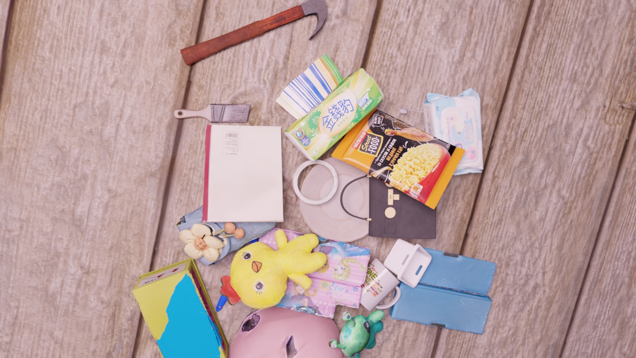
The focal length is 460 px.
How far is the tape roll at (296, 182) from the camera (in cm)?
93.6
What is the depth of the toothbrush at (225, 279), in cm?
97.1
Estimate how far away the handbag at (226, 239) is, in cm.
89.9
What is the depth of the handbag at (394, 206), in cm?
94.4
